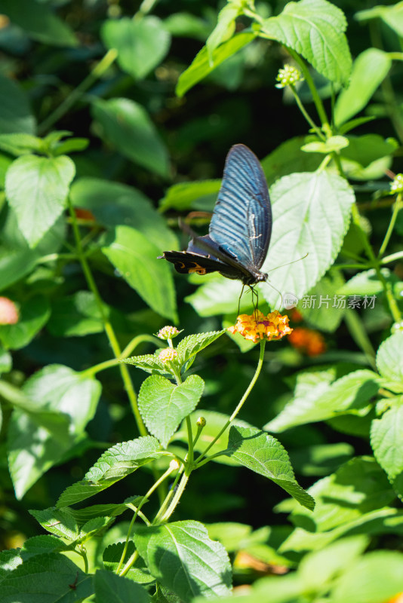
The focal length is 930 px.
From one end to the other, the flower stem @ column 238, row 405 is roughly 6 cm.
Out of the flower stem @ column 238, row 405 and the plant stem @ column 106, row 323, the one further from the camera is the plant stem.
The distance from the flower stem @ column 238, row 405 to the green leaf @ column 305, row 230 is 12 cm.
